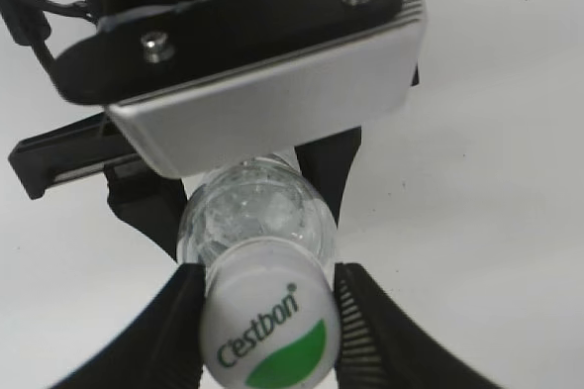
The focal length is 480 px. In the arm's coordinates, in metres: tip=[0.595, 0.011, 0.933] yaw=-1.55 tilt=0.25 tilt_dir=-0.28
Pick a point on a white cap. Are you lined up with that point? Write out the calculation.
White cap: pixel (268, 321)
Spot straight below the gripper: (271, 300)
Error right in the image ≈ -0.003 m
Error up in the image ≈ 0.006 m (measured in the arm's xy plane; from this camera angle, the point appears below the landing spot)
Image right, in the arm's axes = (cos(yaw), sin(yaw)) = (cos(-1.55), sin(-1.55)) = (0.021, -1.000)
Image up, in the arm's axes = (-sin(yaw), cos(yaw)) = (1.000, 0.021)
Move = error right × image right + error up × image up = -0.003 × (0.021, -1.000) + 0.006 × (1.000, 0.021) = (0.006, 0.003) m
Goal = tip + move = (0.595, 0.011) + (0.006, 0.003) = (0.601, 0.014) m
Length of the move = √(0.006² + 0.003²) = 0.007 m
Lined up (within 0.02 m)? 0.007 < 0.02, so yes
